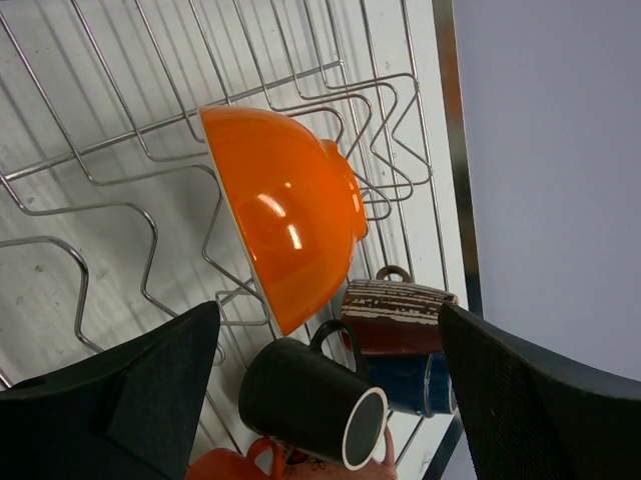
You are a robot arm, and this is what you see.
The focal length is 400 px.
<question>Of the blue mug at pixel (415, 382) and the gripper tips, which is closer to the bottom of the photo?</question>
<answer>the blue mug at pixel (415, 382)</answer>
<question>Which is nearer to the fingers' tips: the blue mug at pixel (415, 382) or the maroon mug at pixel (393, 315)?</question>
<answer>maroon mug</answer>
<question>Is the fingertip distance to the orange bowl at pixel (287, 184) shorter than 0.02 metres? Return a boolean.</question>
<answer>false</answer>
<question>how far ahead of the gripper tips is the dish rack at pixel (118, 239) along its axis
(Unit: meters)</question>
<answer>0.059</answer>
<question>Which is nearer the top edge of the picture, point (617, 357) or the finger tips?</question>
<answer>the finger tips</answer>
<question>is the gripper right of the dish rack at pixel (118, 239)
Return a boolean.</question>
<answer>true</answer>
